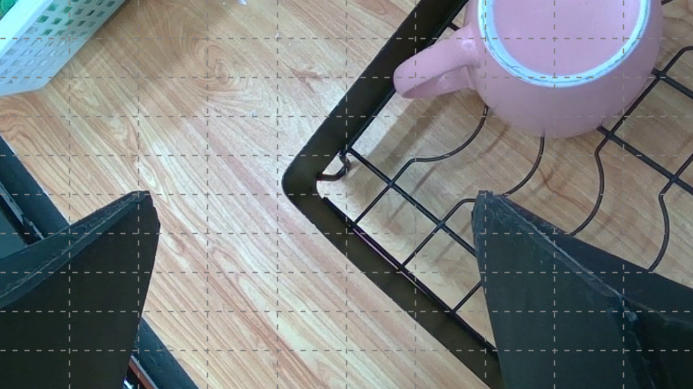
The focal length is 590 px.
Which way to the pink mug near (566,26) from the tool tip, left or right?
Right.
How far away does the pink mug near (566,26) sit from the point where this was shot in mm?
206 millimeters.
